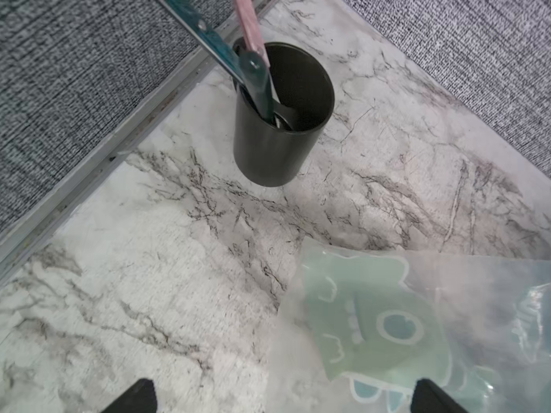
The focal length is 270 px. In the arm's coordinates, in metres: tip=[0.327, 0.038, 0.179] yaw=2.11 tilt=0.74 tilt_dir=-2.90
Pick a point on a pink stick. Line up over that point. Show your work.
Pink stick: at (251, 24)
Where the gripper would land: (233, 339)
Gap right in the picture ≈ -0.006 m, after correcting for the viewing angle (in raw pixels, the point is right of the landing spot)
Gap up in the picture ≈ 0.220 m
Picture right, in the arm's axes = (cos(yaw), sin(yaw)) = (cos(2.11), sin(2.11)) = (-0.513, 0.858)
Picture up, in the arm's axes = (-sin(yaw), cos(yaw)) = (-0.858, -0.513)
Move = gap right * picture right + gap up * picture up = -0.006 * (-0.513, 0.858) + 0.220 * (-0.858, -0.513) = (-0.186, -0.118) m
New position = tip + move = (0.327, 0.038) + (-0.186, -0.118) = (0.141, -0.080) m
Distance to move = sqrt((-0.186)^2 + (-0.118)^2) = 0.220 m
Lined up to begin with (within 0.02 m)? 0.220 >= 0.02, so no
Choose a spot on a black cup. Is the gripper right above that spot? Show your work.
Black cup: at (273, 151)
Where the gripper would land: (233, 339)
Gap right in the picture ≈ 0.023 m
Gap up in the picture ≈ 0.153 m
Picture right, in the arm's axes = (cos(yaw), sin(yaw)) = (cos(2.11), sin(2.11)) = (-0.513, 0.858)
Picture up, in the arm's axes = (-sin(yaw), cos(yaw)) = (-0.858, -0.513)
Move = gap right * picture right + gap up * picture up = 0.023 * (-0.513, 0.858) + 0.153 * (-0.858, -0.513) = (-0.143, -0.059) m
New position = tip + move = (0.327, 0.038) + (-0.143, -0.059) = (0.184, -0.021) m
Distance to move = sqrt((-0.143)^2 + (-0.059)^2) = 0.155 m
Lined up (within 0.02 m)? 0.155 >= 0.02, so no
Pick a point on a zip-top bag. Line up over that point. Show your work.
Zip-top bag: at (466, 329)
Where the gripper would land: (233, 339)
Gap right in the picture ≈ 0.274 m
Gap up in the picture ≈ 0.005 m
Picture right, in the arm's axes = (cos(yaw), sin(yaw)) = (cos(2.11), sin(2.11)) = (-0.513, 0.858)
Picture up, in the arm's axes = (-sin(yaw), cos(yaw)) = (-0.858, -0.513)
Move = gap right * picture right + gap up * picture up = 0.274 * (-0.513, 0.858) + 0.005 * (-0.858, -0.513) = (-0.145, 0.233) m
New position = tip + move = (0.327, 0.038) + (-0.145, 0.233) = (0.182, 0.271) m
Distance to move = sqrt((-0.145)^2 + 0.233^2) = 0.274 m
Lined up to begin with (within 0.02 m)? 0.274 >= 0.02, so no
